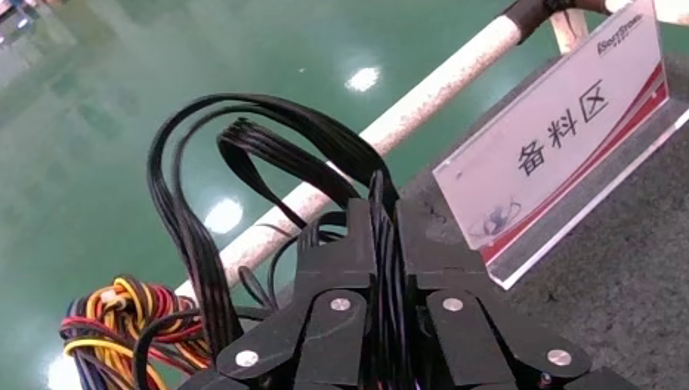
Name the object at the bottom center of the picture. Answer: It is a black robotic gripper with two jaws.
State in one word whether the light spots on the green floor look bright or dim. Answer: Bright
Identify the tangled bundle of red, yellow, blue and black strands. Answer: It is a bundle of colored electrical wires.
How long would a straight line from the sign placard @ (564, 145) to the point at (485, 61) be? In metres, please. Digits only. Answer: 0.129
